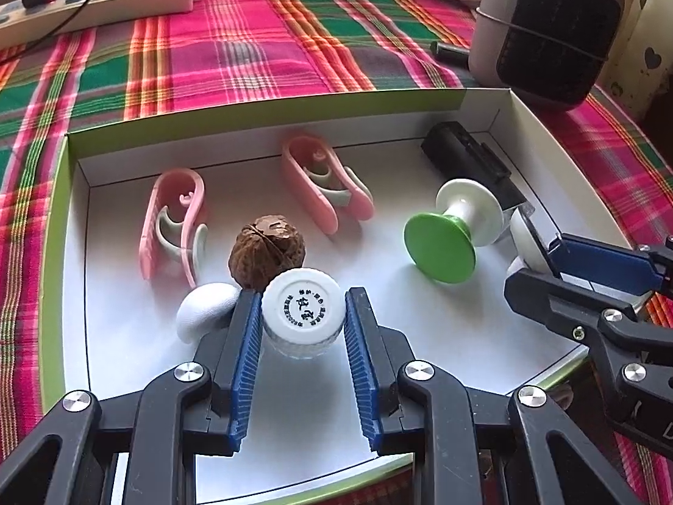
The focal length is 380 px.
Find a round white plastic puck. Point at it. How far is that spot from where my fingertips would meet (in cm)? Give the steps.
Where the fingertips would meet: at (300, 301), depth ≈ 13.1 cm
Round white plastic puck: at (302, 307), depth ≈ 11.3 cm
Ahead = object depth - fingertip depth = 11.3 - 13.1 = -1.8 cm
Right of the fingertips ≈ 0.1 cm
Down from the fingertips ≈ -0.3 cm
Total distance = √(ahead² + right² + down²) = √((-1.8)² + 0.1² + (-0.3)²) = 1.8 cm
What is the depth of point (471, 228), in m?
0.143
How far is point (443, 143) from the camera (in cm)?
18.1
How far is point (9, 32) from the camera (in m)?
0.241
